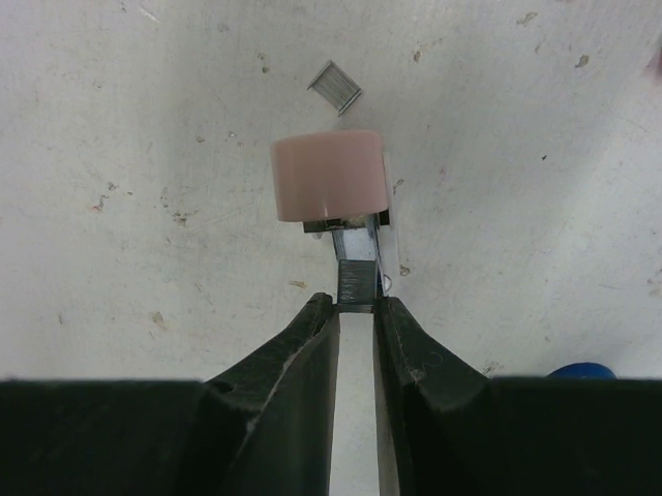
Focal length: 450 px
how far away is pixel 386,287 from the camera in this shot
0.180 meters.
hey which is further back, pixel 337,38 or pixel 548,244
Pixel 548,244.
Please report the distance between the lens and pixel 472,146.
0.147 meters.
